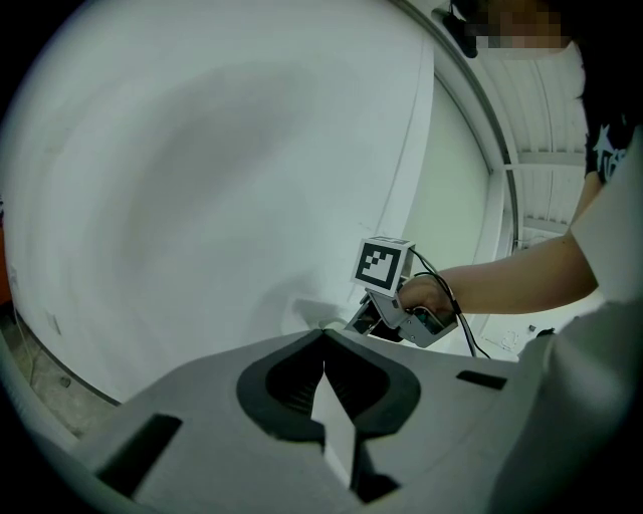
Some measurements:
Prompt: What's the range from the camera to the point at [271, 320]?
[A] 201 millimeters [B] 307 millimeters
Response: B

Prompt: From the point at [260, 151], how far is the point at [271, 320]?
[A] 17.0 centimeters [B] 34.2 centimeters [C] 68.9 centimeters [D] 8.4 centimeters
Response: B

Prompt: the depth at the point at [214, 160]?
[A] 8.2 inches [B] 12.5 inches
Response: A

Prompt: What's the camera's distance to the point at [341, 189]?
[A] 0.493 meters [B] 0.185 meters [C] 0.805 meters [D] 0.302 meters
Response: D

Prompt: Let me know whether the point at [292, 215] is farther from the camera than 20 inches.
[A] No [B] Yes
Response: A

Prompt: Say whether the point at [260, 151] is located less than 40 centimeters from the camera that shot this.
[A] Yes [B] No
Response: A

